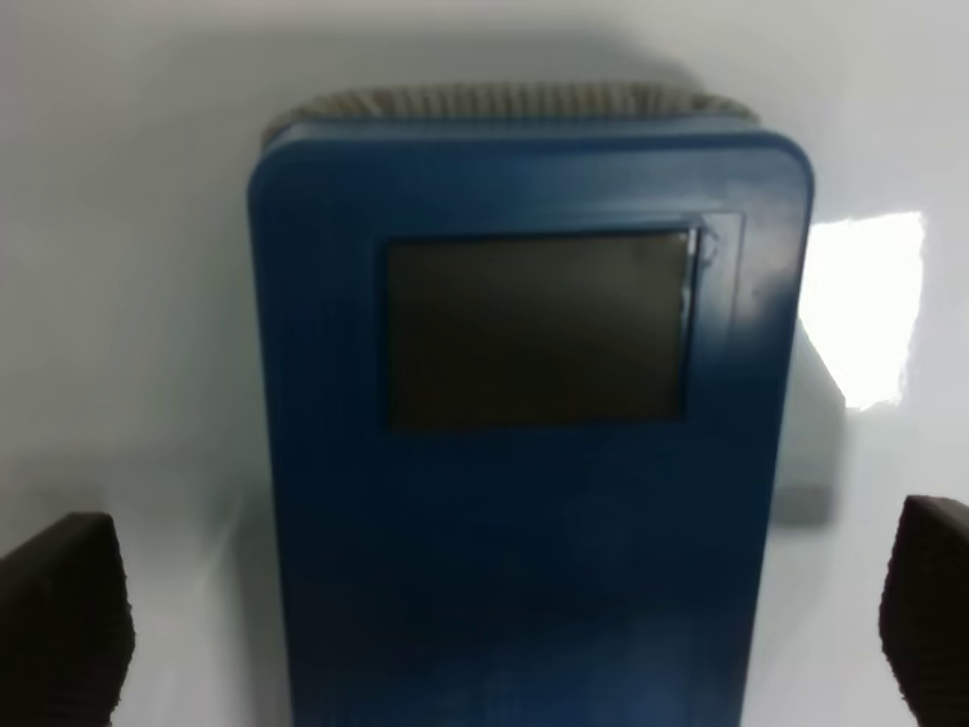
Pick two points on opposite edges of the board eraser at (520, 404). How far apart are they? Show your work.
Real size ≈ 5.4 cm
Edge pixels: (267, 404), (783, 404)
Apparent size = 783 - 267 = 516 px
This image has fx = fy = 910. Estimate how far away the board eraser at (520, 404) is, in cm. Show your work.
Distance = focal length · real size / apparent size = 910 · 5.4 / 516 = 9.5 cm
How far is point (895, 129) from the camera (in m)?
0.103
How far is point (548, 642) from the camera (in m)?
0.106
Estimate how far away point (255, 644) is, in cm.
12.3
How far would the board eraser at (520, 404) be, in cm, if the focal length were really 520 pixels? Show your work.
Distance = focal length · real size / apparent size = 520 · 5.4 / 516 = 5.4 cm
